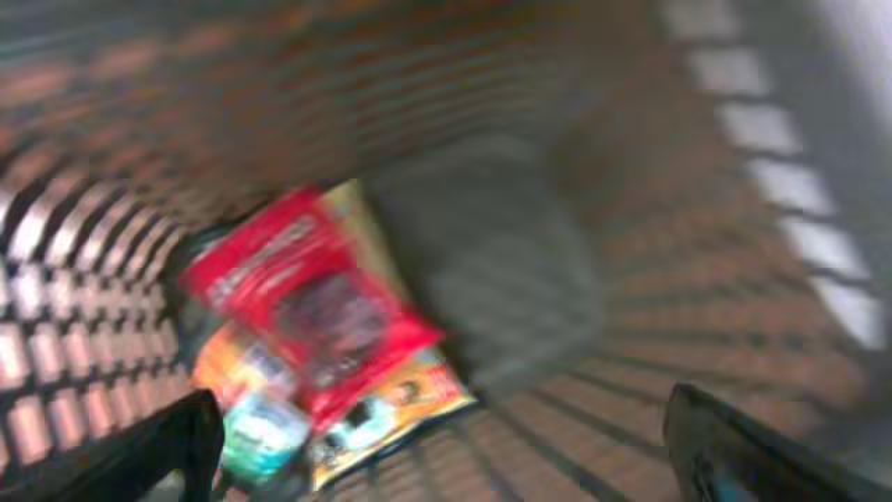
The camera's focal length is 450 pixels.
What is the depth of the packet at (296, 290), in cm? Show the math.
Actual size ≈ 15.3 cm
Edge pixels: (241, 227), (375, 381)
Size in pixels = √((375 − 241)² + (381 − 227)²) = 204 px
Distance from the camera = focal length × actual size ÷ size in pixels = 450 × 15.3 ÷ 204 = 33.8 cm
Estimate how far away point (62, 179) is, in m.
0.24
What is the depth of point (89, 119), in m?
0.21
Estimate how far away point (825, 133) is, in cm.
21.8
